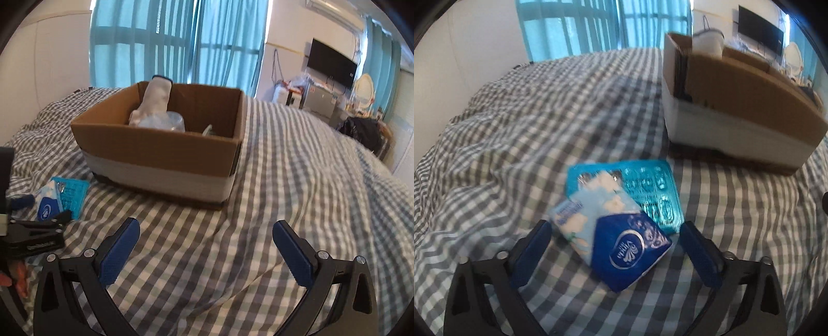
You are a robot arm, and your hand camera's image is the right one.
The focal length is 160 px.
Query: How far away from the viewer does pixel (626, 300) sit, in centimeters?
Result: 8.4 centimeters.
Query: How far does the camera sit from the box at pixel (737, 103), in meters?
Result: 0.085 meters.
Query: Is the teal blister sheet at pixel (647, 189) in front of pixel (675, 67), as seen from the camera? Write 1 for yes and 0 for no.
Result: 0
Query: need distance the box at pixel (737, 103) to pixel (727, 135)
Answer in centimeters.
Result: 3.3 centimeters.
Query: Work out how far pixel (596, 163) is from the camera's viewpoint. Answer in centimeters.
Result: 14.6 centimeters.
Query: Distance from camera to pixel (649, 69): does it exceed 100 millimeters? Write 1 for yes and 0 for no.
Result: 1
